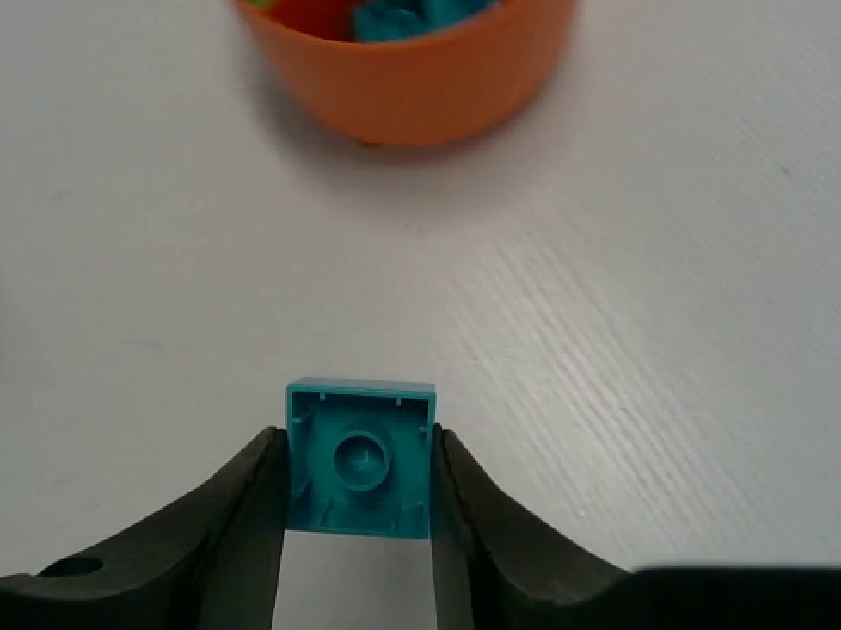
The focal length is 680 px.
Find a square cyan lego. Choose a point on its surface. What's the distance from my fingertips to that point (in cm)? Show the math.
Where the fingertips would meet: at (360, 445), depth ≈ 14.9 cm
Square cyan lego: at (360, 432), depth ≈ 13.8 cm
Ahead = object depth - fingertip depth = 13.8 - 14.9 = -1.1 cm
Right of the fingertips ≈ 0.0 cm
Down from the fingertips ≈ -0.4 cm
Distance = √(ahead² + right² + down²) = √((-1.1)² + 0.0² + (-0.4)²) = 1.2 cm
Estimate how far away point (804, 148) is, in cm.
28.6
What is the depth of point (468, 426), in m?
0.291
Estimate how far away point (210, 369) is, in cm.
31.4
